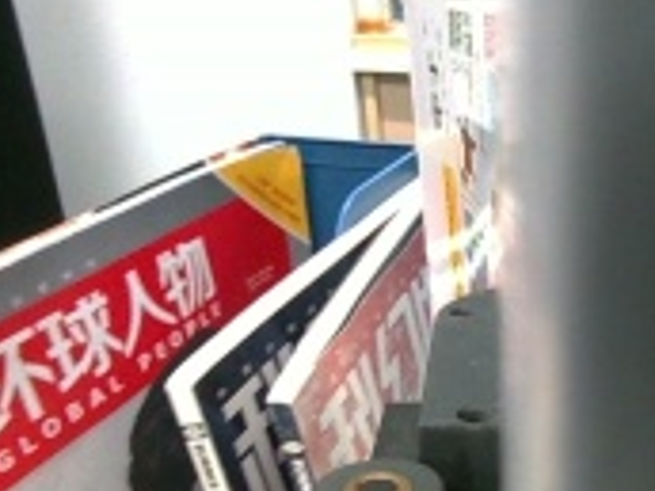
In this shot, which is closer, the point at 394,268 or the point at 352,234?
the point at 394,268

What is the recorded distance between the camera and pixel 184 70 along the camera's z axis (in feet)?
5.744

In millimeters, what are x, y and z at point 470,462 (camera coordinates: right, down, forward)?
(15, 23, 87)

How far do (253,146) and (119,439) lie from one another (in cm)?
15.1

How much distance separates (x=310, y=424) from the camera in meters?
0.218

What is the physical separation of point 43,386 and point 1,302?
0.031 meters

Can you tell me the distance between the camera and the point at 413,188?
13.98 inches

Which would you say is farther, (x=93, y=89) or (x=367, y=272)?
(x=93, y=89)

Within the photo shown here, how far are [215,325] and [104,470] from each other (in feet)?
0.265

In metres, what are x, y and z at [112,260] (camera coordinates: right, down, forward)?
(-0.075, 0.006, 0.321)

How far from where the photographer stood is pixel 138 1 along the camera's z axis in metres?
1.736

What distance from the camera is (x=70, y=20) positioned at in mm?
1828

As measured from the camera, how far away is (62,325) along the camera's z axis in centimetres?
29.9

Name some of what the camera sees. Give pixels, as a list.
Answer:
- red title band [112,344]

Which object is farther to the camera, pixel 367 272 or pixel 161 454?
pixel 161 454

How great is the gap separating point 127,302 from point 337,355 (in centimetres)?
11.7

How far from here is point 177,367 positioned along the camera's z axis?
346 millimetres

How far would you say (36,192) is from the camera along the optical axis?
1745 millimetres
